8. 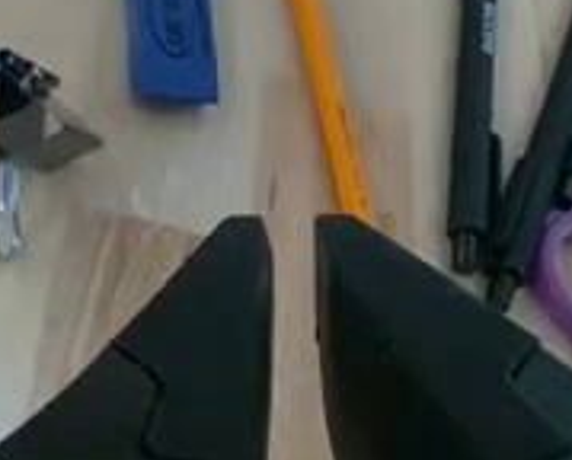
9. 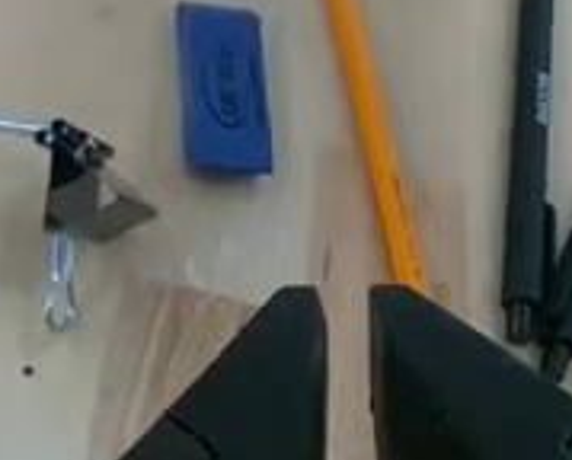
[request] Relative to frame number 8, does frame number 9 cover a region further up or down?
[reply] up
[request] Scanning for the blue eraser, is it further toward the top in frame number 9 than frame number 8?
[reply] no
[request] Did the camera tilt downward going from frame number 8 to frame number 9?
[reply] no
